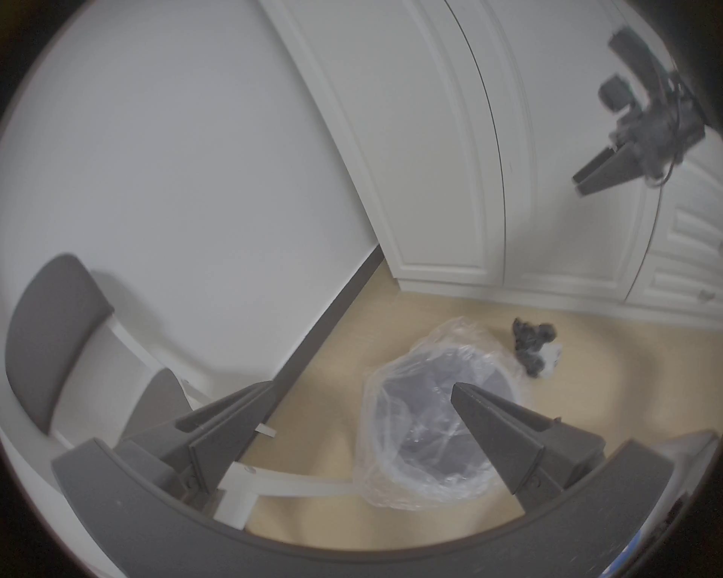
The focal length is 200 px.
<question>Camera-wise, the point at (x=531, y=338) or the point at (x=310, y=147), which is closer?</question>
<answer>point at (x=531, y=338)</answer>
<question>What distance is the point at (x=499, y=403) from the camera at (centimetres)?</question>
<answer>6.1</answer>
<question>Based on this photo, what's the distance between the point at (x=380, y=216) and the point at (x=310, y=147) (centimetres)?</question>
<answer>40.9</answer>
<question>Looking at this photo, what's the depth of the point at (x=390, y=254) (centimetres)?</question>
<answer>68.8</answer>
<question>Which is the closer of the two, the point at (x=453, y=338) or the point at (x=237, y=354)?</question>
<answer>point at (x=453, y=338)</answer>
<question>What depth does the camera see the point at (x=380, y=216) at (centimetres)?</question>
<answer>58.9</answer>
